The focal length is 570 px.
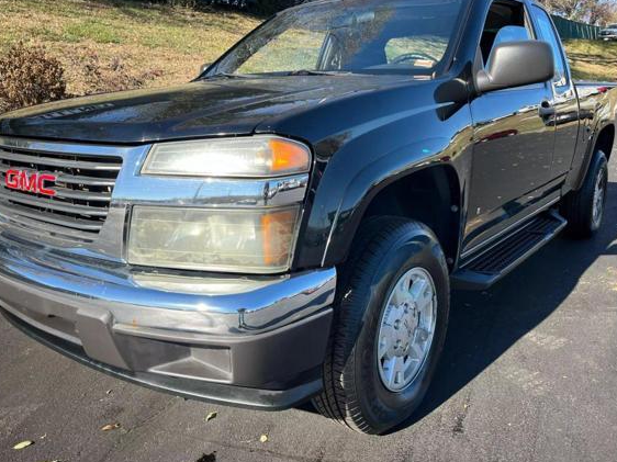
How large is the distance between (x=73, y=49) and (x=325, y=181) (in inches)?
372

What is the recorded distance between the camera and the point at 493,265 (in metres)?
3.23

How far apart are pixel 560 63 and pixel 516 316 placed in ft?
6.61

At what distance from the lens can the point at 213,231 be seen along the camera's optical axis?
6.08 ft

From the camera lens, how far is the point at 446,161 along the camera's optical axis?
2.52 meters

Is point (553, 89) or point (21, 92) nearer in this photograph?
point (553, 89)

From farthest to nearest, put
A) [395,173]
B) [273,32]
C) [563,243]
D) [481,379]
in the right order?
[563,243]
[273,32]
[481,379]
[395,173]

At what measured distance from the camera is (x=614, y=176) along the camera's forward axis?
813 centimetres

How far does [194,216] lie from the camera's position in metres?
1.85

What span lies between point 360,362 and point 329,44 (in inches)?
80.0

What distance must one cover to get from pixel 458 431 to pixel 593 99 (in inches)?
133

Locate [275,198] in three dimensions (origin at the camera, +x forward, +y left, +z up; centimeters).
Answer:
(182, 11, 11)

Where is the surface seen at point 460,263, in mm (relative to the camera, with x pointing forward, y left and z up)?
(2944, -789, -170)

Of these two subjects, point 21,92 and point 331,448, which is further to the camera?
point 21,92

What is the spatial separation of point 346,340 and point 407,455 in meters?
0.65

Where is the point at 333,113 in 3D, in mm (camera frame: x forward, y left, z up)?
(2039, -89, 424)

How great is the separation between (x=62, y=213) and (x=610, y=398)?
2594 mm

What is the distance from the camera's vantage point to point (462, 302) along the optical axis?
12.7 ft

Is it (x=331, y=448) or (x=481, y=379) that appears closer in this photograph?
(x=331, y=448)

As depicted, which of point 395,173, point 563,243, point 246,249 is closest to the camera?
point 246,249

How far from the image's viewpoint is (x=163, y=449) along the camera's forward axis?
2367 mm

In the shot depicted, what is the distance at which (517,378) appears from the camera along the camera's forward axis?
290 centimetres

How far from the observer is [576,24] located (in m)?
40.0
